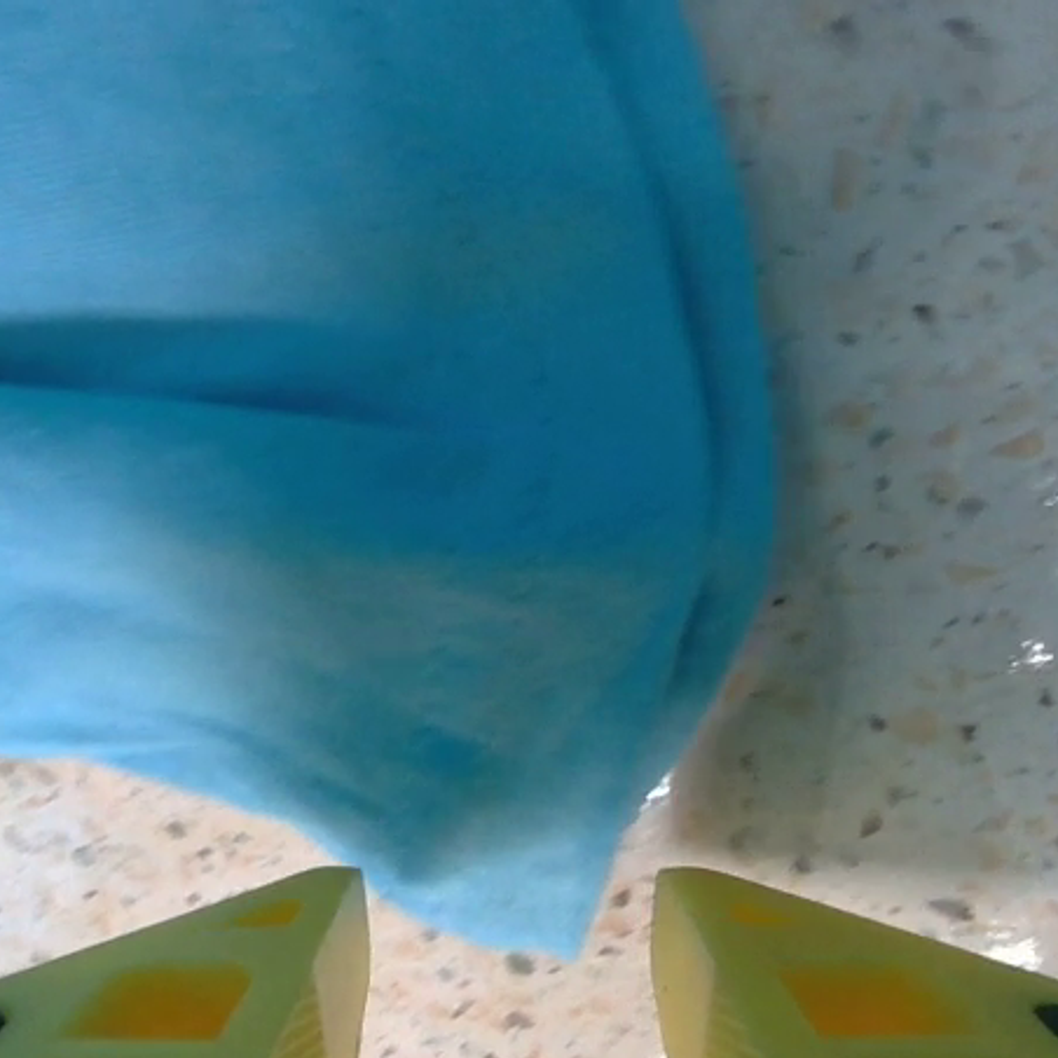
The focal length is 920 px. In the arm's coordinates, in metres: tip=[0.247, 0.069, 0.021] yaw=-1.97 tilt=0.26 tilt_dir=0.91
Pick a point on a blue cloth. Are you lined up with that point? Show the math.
Blue cloth: pixel (253, 387)
Where the gripper would land: (524, 865)
Error right in the image ≈ -0.025 m
Error up in the image ≈ 0.051 m
Image right, in the arm's axes = (cos(yaw), sin(yaw)) = (cos(-1.97), sin(-1.97)) = (-0.389, -0.921)
Image up, in the arm's axes = (-sin(yaw), cos(yaw)) = (0.921, -0.389)
Move = error right · image right + error up · image up = -0.025 · (-0.389, -0.921) + 0.051 · (0.921, -0.389) = (0.057, 0.003) m
Target = tip + move = (0.247, 0.069) + (0.057, 0.003) = (0.304, 0.072) m
Distance to move = √(0.057² + 0.003²) = 0.057 m
Lined up (within 0.02 m)? 0.057 ≥ 0.02, so no
